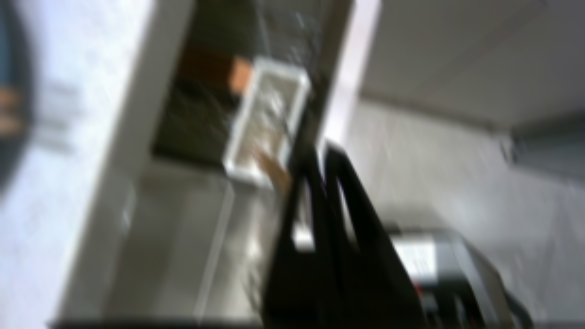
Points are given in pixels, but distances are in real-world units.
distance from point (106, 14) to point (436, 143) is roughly 1.02 meters
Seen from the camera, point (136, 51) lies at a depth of 0.17 meters.
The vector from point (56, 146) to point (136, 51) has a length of 0.07 meters.
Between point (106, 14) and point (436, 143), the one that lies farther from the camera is point (436, 143).
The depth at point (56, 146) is 0.16 meters.
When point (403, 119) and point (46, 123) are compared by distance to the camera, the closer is point (46, 123).
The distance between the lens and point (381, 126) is 0.99 meters.
